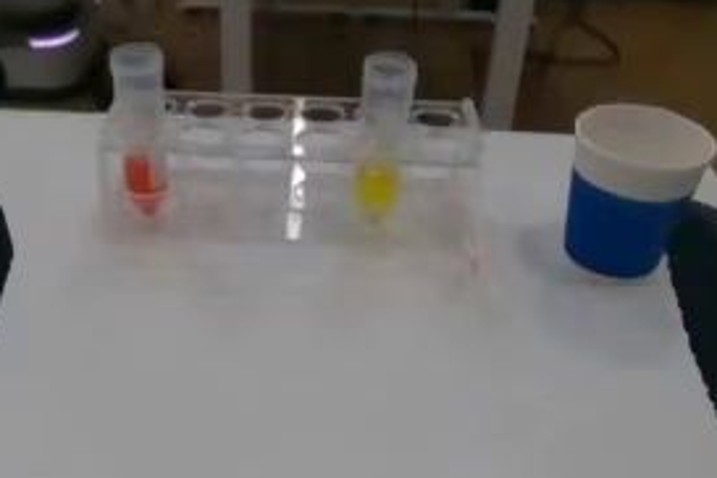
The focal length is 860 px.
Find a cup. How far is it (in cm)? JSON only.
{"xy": [652, 177], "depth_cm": 46.8}
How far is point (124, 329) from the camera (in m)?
0.496
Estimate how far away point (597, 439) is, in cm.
43.3
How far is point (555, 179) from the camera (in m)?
0.630
